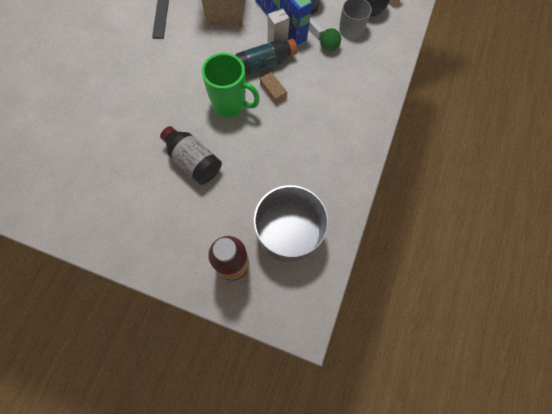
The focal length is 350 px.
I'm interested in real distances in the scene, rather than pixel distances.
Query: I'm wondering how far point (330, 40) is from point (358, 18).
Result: 110 mm
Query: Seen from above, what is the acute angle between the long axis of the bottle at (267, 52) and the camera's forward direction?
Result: 62 deg
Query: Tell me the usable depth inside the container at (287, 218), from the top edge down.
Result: 65 mm
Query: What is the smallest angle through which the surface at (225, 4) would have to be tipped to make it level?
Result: 90 deg
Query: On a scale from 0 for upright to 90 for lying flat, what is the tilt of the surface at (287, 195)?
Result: 3 deg
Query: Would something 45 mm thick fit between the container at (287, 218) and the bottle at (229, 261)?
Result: No
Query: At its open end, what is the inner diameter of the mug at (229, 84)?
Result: 63 mm
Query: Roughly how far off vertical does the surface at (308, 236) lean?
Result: 90 deg
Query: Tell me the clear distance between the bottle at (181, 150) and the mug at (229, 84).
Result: 70 mm
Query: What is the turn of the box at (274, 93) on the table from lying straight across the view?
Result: 56 deg
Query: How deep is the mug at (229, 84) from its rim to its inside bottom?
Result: 88 mm
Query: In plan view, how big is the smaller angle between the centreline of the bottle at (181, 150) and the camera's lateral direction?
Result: 43 deg
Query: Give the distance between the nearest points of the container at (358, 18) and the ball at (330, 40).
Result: 20 mm
